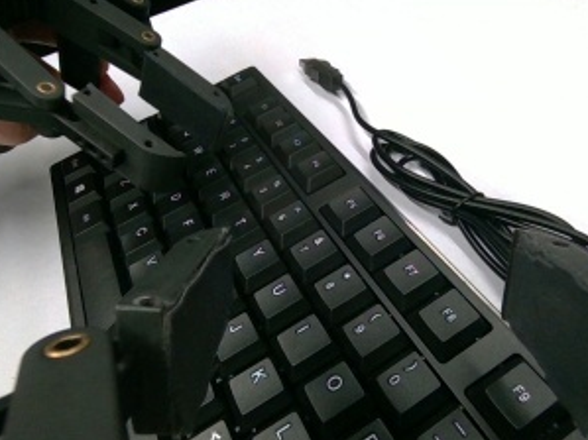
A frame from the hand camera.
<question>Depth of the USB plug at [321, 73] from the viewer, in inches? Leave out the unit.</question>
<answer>10.0</answer>
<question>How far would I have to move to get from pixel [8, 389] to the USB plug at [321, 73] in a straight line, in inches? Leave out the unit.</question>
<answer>8.5</answer>
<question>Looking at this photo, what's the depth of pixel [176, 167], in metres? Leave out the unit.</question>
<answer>0.158</answer>
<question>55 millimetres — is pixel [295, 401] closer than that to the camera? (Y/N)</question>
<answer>N.</answer>
